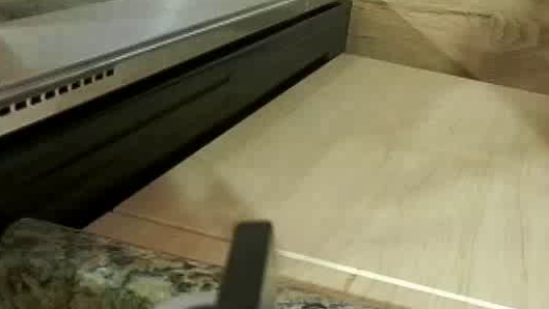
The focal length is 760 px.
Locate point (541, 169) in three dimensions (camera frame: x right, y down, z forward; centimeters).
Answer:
(24.0, 1.3, 66.7)

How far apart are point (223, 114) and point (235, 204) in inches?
6.49

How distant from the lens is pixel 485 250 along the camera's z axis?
48.0 cm

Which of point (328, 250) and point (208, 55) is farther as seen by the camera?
point (208, 55)

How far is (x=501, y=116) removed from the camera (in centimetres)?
85.2

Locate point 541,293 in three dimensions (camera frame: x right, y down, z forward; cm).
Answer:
(15.5, 8.1, 42.8)

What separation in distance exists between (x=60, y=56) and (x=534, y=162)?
0.43 m

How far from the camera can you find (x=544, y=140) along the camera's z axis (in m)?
0.77

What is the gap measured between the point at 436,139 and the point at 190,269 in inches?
16.06

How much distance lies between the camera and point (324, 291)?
36.9cm

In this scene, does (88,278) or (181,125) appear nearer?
(88,278)

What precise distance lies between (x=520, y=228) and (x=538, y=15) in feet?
2.04

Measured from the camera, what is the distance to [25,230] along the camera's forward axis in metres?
0.40

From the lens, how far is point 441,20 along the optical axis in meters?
1.10

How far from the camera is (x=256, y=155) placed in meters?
0.62

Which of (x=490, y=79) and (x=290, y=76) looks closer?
(x=290, y=76)

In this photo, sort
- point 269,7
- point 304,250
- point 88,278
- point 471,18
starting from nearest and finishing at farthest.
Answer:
point 88,278, point 304,250, point 269,7, point 471,18

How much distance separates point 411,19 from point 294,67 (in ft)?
1.11

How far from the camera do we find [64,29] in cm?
53.3

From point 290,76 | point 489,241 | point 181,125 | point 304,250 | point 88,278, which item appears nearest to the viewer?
point 88,278

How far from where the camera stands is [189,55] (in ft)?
1.87

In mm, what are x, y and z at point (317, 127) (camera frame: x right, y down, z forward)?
(41, -26, 712)

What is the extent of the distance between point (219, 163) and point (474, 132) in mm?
304
